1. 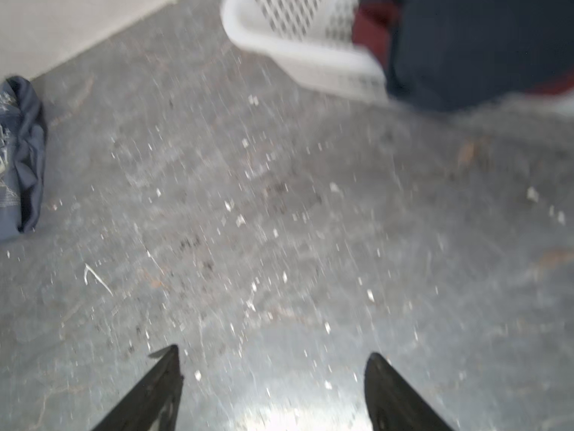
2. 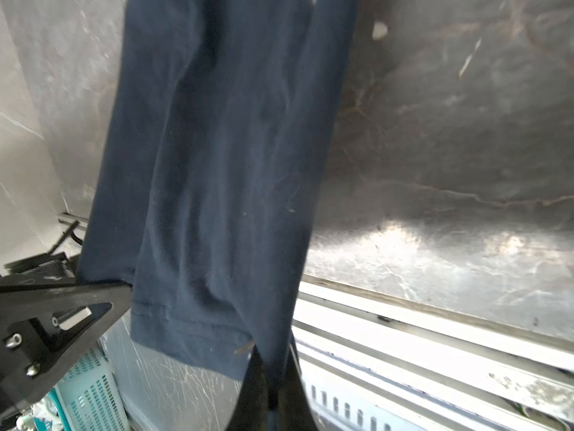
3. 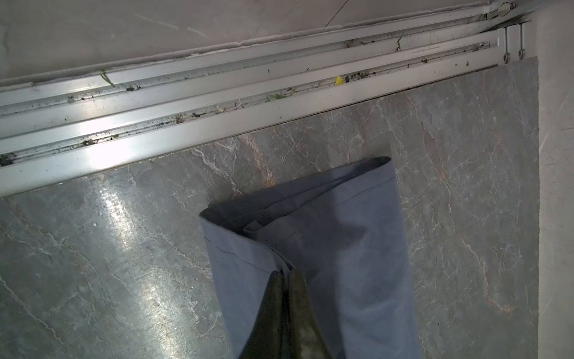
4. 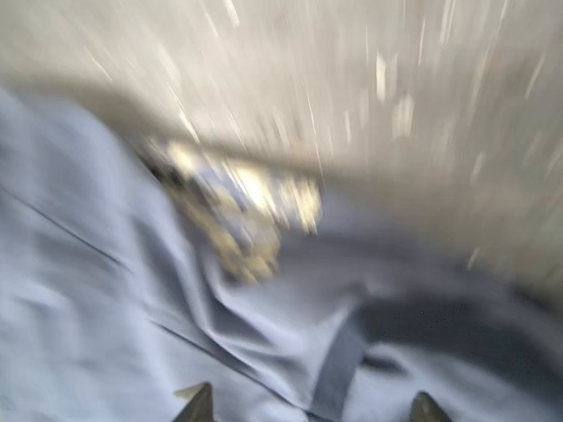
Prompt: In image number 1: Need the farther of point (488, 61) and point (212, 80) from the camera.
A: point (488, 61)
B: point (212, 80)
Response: B

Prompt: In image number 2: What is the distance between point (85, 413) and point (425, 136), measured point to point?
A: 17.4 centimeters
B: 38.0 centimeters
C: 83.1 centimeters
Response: C

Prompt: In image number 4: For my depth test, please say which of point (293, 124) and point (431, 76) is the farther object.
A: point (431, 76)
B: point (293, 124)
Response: B

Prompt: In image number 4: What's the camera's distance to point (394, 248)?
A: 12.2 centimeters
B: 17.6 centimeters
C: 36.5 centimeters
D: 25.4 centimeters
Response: B

